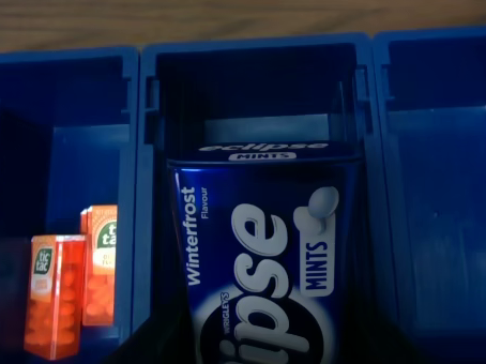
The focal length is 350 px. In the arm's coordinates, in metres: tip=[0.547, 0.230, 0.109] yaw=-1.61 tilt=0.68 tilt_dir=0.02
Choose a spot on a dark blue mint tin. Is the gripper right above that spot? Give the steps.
Dark blue mint tin: pixel (257, 268)
Where the gripper would land: (278, 282)
Offset right in the image ~ -0.003 m
Offset up in the image ~ 0.006 m
Image right, in the arm's axes = (cos(yaw), sin(yaw)) = (cos(-1.61), sin(-1.61)) = (-0.039, -0.999)
Image up, in the arm's axes = (-sin(yaw), cos(yaw)) = (0.999, -0.039)
Move = offset right * image right + offset up * image up = -0.003 * (-0.039, -0.999) + 0.006 * (0.999, -0.039) = (0.006, 0.003) m
Goal = tip + move = (0.547, 0.230) + (0.006, 0.003) = (0.553, 0.233) m
Length of the move = sqrt(0.006**2 + 0.003**2) = 0.007 m
Lined up (within 0.02 m)? 0.007 < 0.02, so yes
